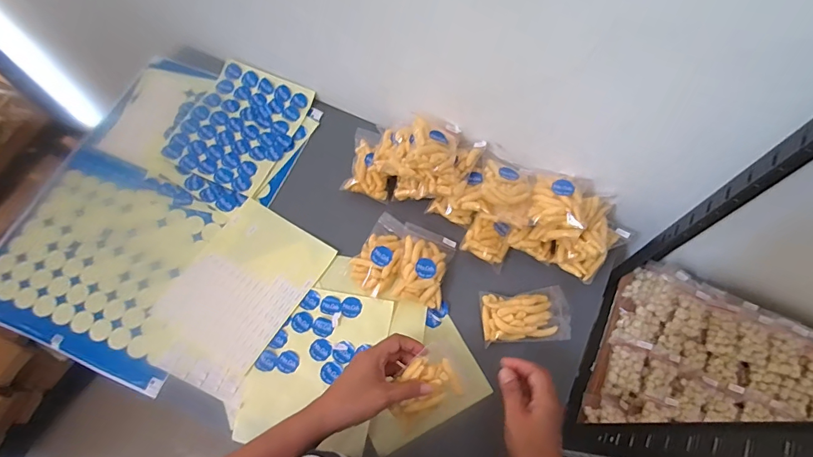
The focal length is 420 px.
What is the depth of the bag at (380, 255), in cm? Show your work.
Edges: (396, 220), (353, 282)
Physical size ≈ 10.4 cm
Size in the image = √((396 − 353)² + (282 − 220)²) = 75 px
Distance from the camera = focal length × physical size / size in the image = 420 × 10.4 / 75 = 58.2 cm
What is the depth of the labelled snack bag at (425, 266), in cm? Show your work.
Edges: (432, 232), (413, 301)
Physical size ≈ 9.7 cm
Size in the image = √((432 − 413)² + (301 − 232)²) = 72 px
Distance from the camera = focal length × physical size / size in the image = 420 × 9.7 / 72 = 56.6 cm
